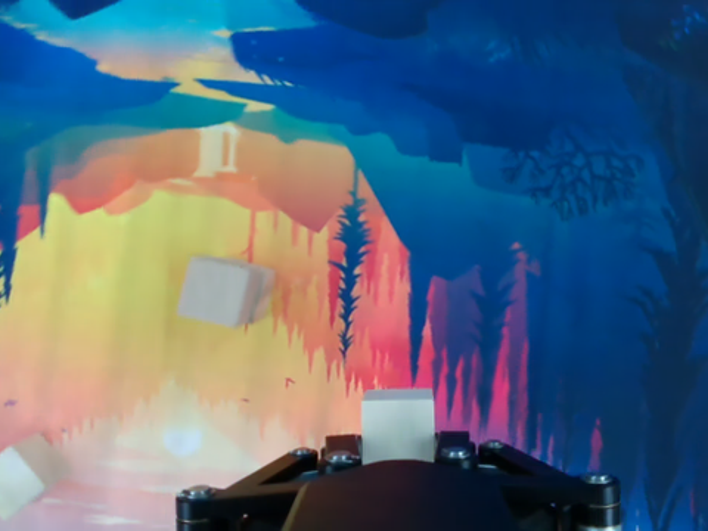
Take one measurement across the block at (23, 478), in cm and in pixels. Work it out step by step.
Actual size: about 3.1 cm
Edges: (2, 451), (38, 496)
Size in pixels = sqrt((38 - 2)^2 + (496 - 451)^2) = 58 px
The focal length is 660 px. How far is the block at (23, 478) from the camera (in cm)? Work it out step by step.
Distance = focal length * actual size / size in pixels = 660 * 3.1 / 58 = 35.3 cm
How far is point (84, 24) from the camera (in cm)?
37.8
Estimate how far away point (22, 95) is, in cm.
38.0
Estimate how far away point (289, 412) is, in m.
0.392
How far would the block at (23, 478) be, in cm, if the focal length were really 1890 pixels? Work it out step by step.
Distance = focal length * actual size / size in pixels = 1890 * 3.1 / 58 = 101.0 cm
